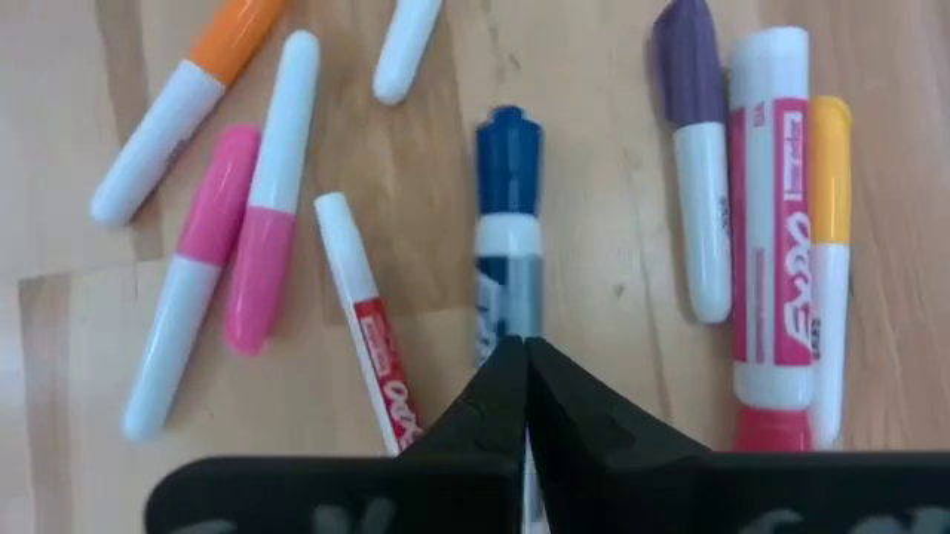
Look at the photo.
Only counting the approach direction, the blue-capped marker at (505, 236) is forward of the fingertip plane by 1.9 centimeters.
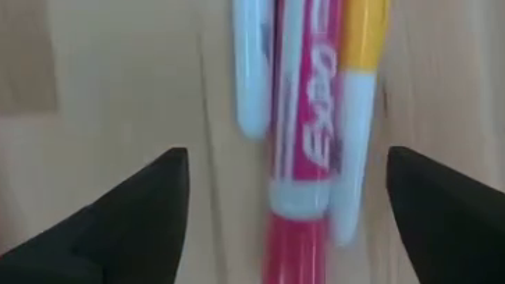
Only counting the approach direction, the red-and-white marker at (302, 110) is forward of the fingertip plane by 1.4 centimeters.
